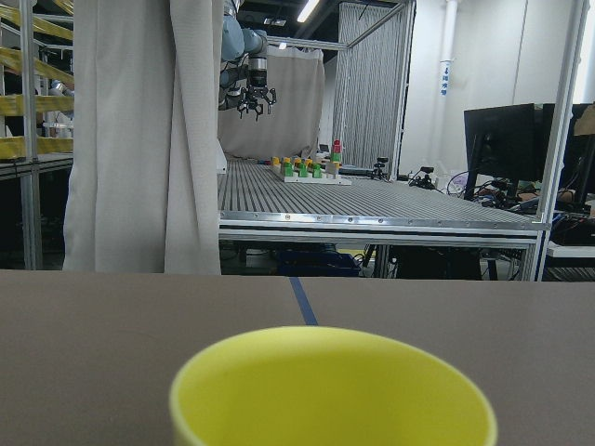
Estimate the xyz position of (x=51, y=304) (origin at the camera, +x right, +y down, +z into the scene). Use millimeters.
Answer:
(-205, 66, 359)

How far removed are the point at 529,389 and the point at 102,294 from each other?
0.35m

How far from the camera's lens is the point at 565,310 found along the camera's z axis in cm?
43.0

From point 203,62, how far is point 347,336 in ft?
2.89

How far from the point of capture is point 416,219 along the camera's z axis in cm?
111.5

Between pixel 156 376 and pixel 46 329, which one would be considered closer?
pixel 156 376

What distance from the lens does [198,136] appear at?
92.7cm

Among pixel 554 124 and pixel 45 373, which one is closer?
pixel 45 373

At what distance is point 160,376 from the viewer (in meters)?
0.27

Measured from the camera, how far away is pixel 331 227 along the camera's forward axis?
1.08 meters

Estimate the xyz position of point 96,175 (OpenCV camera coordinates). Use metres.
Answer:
(-0.432, -0.108, 0.926)

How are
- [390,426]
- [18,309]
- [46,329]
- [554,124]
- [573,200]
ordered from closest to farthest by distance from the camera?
1. [390,426]
2. [46,329]
3. [18,309]
4. [554,124]
5. [573,200]

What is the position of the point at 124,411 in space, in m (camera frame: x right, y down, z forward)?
(-0.093, 0.100, 0.232)

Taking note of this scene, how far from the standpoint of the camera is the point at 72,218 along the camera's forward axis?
0.95m

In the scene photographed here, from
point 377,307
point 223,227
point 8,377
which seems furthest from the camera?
point 223,227

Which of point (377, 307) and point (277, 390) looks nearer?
point (277, 390)

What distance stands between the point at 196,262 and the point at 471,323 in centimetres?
69.7

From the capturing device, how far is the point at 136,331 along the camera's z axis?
12.72 inches

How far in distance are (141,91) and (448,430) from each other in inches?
37.44

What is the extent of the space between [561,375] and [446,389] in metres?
0.22

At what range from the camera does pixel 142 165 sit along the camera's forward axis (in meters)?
0.95

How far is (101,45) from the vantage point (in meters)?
0.90

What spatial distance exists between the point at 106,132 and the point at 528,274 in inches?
45.16
